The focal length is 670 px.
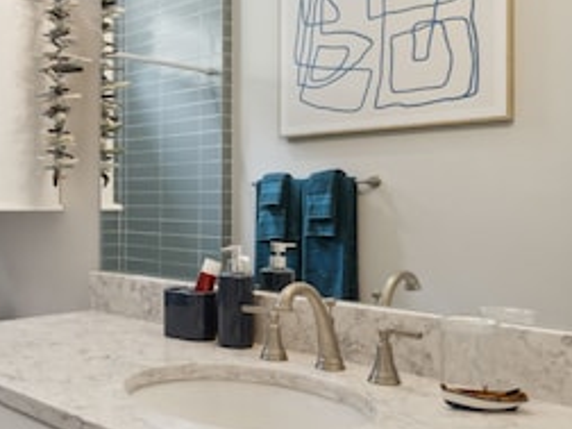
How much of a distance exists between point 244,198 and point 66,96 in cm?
57

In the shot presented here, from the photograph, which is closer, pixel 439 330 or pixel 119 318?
pixel 439 330

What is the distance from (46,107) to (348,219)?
33.3 inches

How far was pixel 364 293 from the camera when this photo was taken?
46.7 inches

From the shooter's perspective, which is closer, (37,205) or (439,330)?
(439,330)

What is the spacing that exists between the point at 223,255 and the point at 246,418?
33 centimetres

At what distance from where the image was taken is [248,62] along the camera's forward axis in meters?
1.31

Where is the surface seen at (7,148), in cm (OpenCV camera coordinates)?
(-68, -16, 155)

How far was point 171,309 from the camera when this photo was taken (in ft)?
4.34

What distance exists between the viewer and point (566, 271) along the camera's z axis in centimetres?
101

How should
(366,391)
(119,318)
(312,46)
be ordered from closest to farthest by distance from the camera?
(366,391) → (312,46) → (119,318)

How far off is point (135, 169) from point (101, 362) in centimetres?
56

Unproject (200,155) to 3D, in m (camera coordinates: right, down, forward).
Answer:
(-0.18, -0.12, 1.40)

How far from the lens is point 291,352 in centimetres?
124

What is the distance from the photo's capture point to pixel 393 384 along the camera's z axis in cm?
106

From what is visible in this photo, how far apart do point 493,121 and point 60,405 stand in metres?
0.74

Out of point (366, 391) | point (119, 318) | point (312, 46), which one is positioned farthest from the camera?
point (119, 318)

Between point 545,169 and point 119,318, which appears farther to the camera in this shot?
point 119,318

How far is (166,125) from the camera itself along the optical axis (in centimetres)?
147

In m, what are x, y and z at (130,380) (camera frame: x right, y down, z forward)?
(-0.25, 0.26, 1.03)

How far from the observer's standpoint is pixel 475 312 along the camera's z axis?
1.09m

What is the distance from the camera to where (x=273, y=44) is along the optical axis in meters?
1.28

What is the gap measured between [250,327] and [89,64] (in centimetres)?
80
